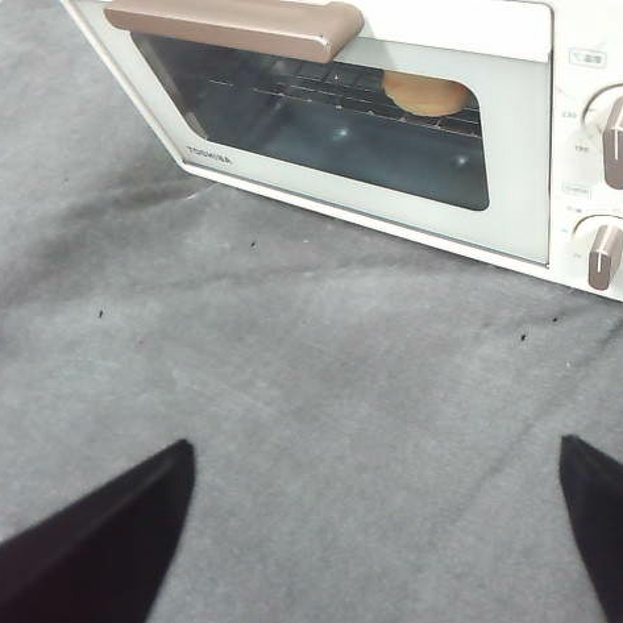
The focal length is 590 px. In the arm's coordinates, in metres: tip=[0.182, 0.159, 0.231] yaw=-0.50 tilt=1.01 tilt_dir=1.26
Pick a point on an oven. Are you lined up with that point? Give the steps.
Oven: at (523, 119)
Where the gripper would land if lowered straight down: (497, 616)
Offset right in the image ≈ 0.047 m
Offset up in the image ≈ 0.172 m
Image right, in the arm's axes = (cos(yaw), sin(yaw)) = (cos(-0.50), sin(-0.50)) = (0.878, -0.479)
Image up, in the arm's axes = (-sin(yaw), cos(yaw)) = (0.479, 0.878)
Move = offset right × image right + offset up × image up = 0.047 × (0.878, -0.479) + 0.172 × (0.479, 0.878) = (0.124, 0.129) m
New position = tip + move = (0.182, 0.159) + (0.124, 0.129) = (0.306, 0.288) m
Length of the move = √(0.124² + 0.129²) = 0.179 m
Lined up (within 0.02 m)? 0.179 ≥ 0.02, so no
